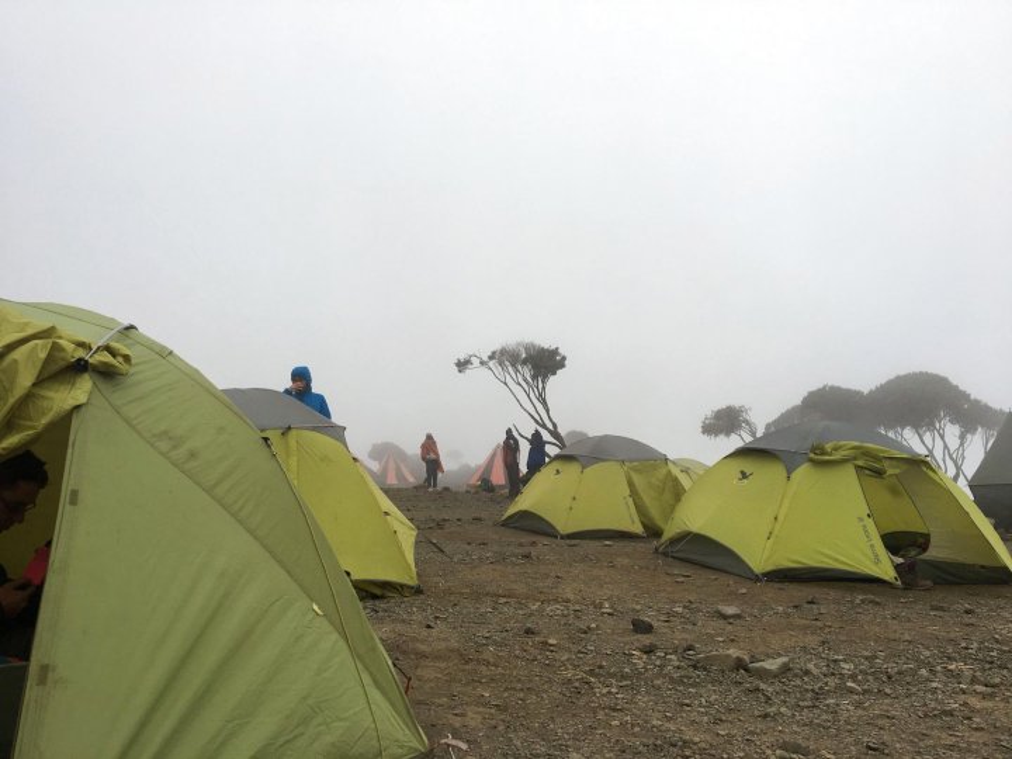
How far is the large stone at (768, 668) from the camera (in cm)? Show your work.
Endpoints: (747, 671), (790, 662)
Actual span ≈ 29.9 cm
Apparent span = sqrt((790 - 747)^2 + (671 - 662)^2) = 44 px
Focal length ≈ 730 px
Depth = focal length * actual span / apparent span = 730 * 29.9 / 44 = 496.1 cm
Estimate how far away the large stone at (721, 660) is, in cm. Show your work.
Endpoints: (693, 660), (750, 660)
Actual span ≈ 39.0 cm
Apparent span = 750 - 693 = 57 px
Depth = focal length * actual span / apparent span = 730 * 39.0 / 57 = 499.5 cm
